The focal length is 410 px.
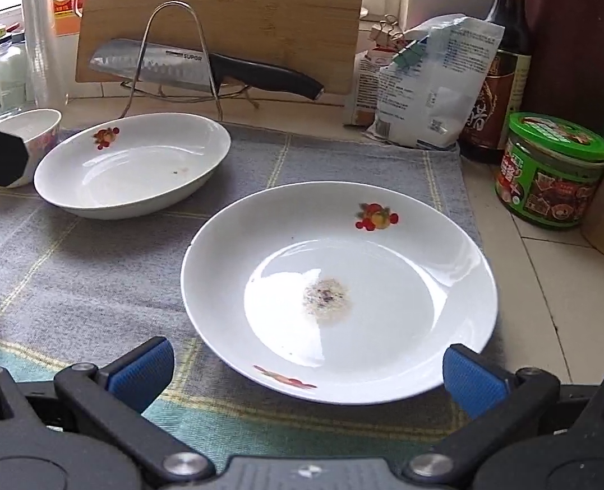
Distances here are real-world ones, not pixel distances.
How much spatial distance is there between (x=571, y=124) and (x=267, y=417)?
40.1cm

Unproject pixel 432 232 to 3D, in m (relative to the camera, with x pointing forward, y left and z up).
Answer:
(0.269, -0.086, 0.009)

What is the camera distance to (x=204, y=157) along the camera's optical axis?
0.365 metres

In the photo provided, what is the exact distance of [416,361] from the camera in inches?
7.83

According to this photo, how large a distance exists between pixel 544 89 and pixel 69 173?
0.483 meters

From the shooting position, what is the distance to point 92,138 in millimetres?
375

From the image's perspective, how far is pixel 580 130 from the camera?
0.339 metres

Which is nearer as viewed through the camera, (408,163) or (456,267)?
(456,267)

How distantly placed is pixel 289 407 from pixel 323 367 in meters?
0.027

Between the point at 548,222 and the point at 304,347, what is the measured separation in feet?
0.869

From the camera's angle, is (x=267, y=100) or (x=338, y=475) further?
(x=267, y=100)

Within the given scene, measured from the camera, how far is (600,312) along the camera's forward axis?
0.273 meters

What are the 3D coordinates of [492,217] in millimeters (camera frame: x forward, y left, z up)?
(353, -172, 25)

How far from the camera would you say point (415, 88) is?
0.391 metres

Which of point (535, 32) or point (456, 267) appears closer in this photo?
point (456, 267)

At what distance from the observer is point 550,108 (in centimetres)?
37.9

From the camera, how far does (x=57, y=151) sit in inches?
13.47
